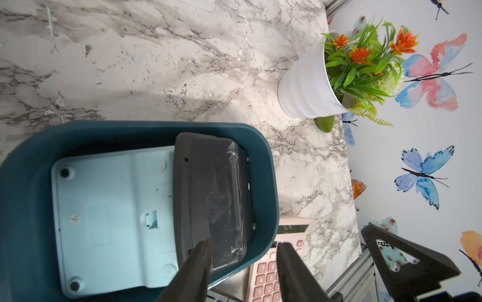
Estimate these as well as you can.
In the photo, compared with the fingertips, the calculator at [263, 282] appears lower.
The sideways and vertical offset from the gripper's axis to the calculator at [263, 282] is 3.3 cm to the right and 20.5 cm down.
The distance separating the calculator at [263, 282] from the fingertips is 22.7 cm.
